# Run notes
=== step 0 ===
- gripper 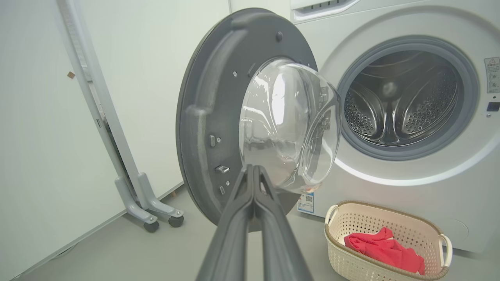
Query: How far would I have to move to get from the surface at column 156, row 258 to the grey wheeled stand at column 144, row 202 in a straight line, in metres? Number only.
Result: 0.267
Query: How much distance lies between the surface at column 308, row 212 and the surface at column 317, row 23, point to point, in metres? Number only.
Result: 0.630
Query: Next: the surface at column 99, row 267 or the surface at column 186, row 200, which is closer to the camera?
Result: surface at column 99, row 267
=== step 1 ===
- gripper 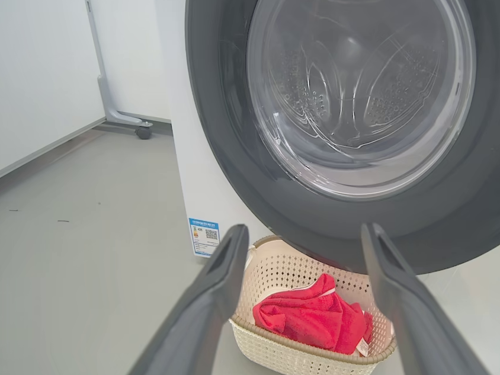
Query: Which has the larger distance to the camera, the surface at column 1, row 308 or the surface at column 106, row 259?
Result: surface at column 106, row 259
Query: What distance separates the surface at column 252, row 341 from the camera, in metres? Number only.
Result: 0.425
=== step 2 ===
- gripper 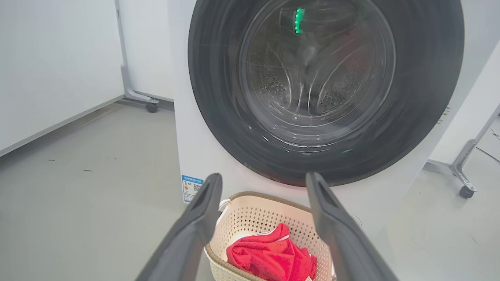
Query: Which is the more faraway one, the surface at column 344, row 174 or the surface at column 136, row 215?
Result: surface at column 136, row 215
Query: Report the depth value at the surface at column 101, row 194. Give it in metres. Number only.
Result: 0.562
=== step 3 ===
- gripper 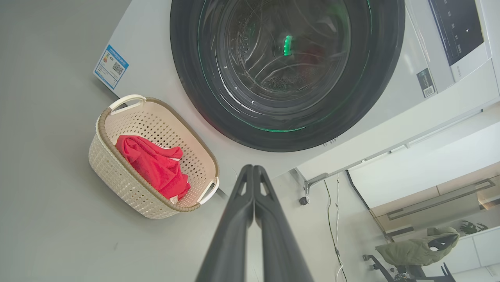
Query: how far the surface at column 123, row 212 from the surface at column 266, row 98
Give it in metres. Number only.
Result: 0.452
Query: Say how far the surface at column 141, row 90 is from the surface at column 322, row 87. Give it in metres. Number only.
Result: 0.468
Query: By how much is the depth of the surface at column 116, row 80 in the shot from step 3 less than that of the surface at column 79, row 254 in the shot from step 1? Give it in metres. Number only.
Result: 0.117
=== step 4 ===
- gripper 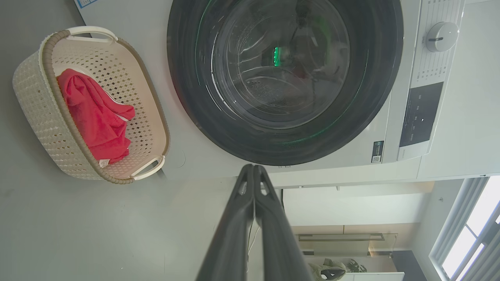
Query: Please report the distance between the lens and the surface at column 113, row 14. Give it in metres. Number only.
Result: 0.400
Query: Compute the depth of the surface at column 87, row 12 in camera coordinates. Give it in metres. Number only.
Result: 0.390
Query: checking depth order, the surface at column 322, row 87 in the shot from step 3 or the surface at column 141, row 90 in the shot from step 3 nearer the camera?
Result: surface at column 322, row 87 in the shot from step 3
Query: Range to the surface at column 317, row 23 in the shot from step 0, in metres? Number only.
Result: 0.502
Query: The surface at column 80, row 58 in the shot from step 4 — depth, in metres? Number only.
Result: 0.385
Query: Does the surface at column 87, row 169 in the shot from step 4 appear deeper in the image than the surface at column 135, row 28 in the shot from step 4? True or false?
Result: false
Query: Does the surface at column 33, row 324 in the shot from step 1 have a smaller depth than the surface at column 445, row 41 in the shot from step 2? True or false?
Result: false
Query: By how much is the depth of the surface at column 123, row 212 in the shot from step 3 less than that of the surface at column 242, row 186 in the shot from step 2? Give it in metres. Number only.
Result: 0.120
